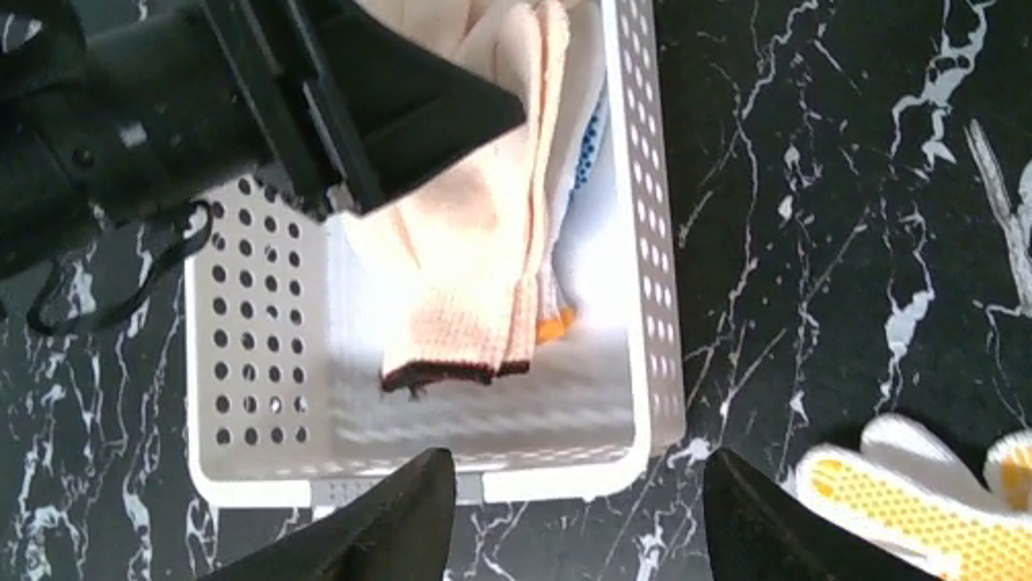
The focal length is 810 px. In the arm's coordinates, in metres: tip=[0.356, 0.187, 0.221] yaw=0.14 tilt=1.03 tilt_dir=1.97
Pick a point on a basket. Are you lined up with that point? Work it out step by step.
Basket: at (296, 425)
Spot straight below the gripper: (777, 459)
Error right in the image ≈ -0.232 m
Error up in the image ≈ 0.015 m
Image right, in the arm's axes = (cos(yaw), sin(yaw)) = (cos(0.14), sin(0.14)) = (0.990, 0.140)
Image up, in the arm's axes = (-sin(yaw), cos(yaw)) = (-0.140, 0.990)
Move = error right · image right + error up · image up = -0.232 · (0.990, 0.140) + 0.015 · (-0.140, 0.990) = (-0.232, -0.018) m
Goal = tip + move = (0.356, 0.187) + (-0.232, -0.018) = (0.124, 0.169) m
Distance to move = √((-0.232)² + (-0.018)²) = 0.233 m
Lined up (within 0.02 m)? 0.233 ≥ 0.02, so no
